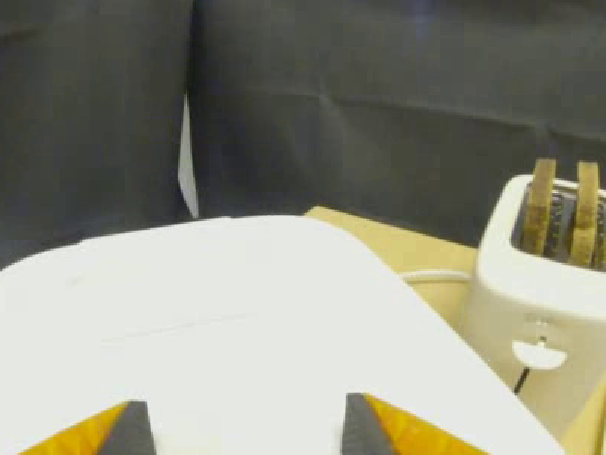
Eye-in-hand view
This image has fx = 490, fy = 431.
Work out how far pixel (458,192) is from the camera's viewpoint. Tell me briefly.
It's about 76.5 centimetres away.

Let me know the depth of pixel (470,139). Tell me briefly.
Looks like 71.2 centimetres.

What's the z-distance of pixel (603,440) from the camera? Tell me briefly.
Looks like 38.8 centimetres.

